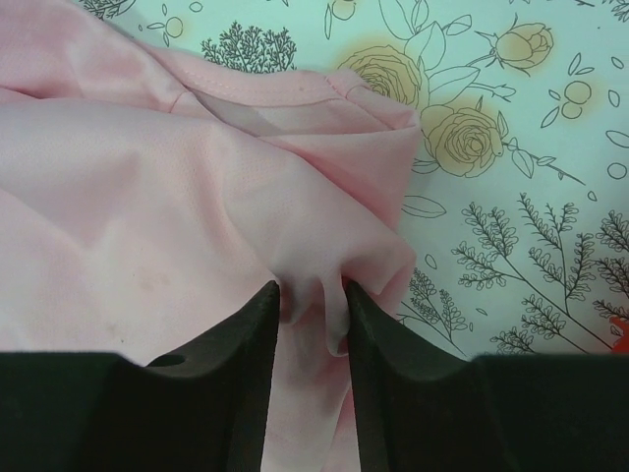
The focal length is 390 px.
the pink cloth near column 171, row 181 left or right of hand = Left.
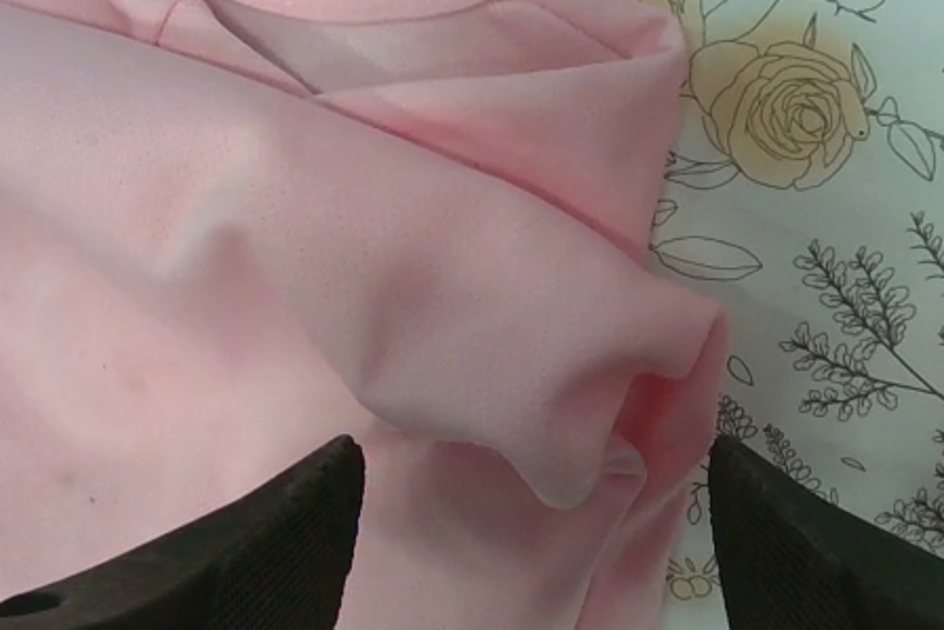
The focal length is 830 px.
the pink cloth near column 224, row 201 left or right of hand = Left.
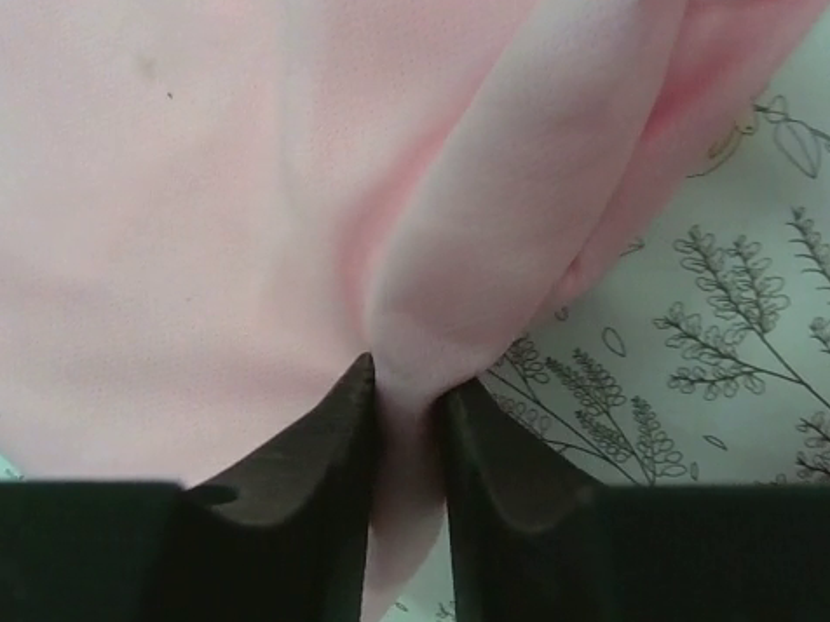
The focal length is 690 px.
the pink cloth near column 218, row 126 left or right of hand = Left.
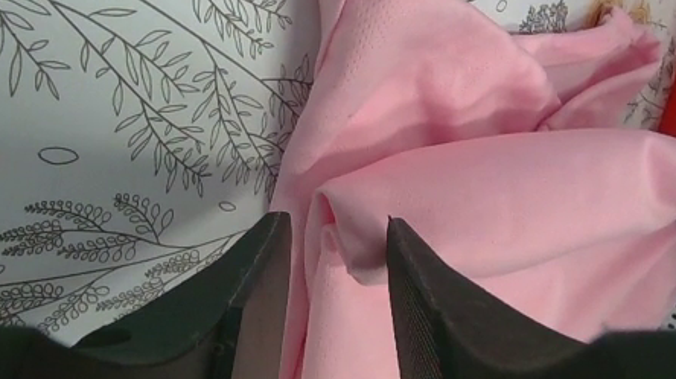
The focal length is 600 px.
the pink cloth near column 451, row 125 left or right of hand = Right.
